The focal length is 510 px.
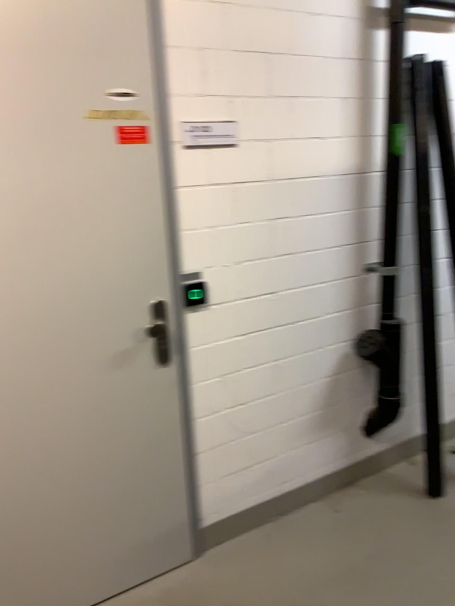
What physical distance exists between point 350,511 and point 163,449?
0.98 meters

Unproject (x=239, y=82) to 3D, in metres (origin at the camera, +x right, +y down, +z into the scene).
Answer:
(0.05, -0.75, 1.78)

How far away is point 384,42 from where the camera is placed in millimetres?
2029

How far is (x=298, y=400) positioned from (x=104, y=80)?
57.6 inches

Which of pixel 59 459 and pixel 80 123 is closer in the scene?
pixel 80 123

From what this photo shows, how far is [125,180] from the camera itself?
5.36 ft

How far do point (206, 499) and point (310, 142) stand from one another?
149 centimetres

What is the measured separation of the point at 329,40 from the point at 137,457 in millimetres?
1719

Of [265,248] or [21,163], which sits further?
[265,248]

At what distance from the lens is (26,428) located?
1.62 m

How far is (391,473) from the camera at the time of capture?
2.54 m

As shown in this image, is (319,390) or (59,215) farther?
(319,390)

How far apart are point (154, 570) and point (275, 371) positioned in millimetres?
909

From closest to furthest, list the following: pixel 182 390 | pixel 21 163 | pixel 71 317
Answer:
pixel 21 163, pixel 71 317, pixel 182 390

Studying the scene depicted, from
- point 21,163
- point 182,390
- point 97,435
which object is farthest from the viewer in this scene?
point 182,390

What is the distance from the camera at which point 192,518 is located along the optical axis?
80.0 inches

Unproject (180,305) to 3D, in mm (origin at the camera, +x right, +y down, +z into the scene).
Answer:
(-167, 33, 1827)

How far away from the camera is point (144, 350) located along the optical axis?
1785 mm

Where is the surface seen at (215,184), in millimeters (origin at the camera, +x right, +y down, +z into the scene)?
(-39, -400, 1812)

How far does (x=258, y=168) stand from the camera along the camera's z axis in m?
1.88

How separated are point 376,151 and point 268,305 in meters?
0.81

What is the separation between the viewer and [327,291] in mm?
2162

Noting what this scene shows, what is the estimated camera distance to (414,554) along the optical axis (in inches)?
80.2
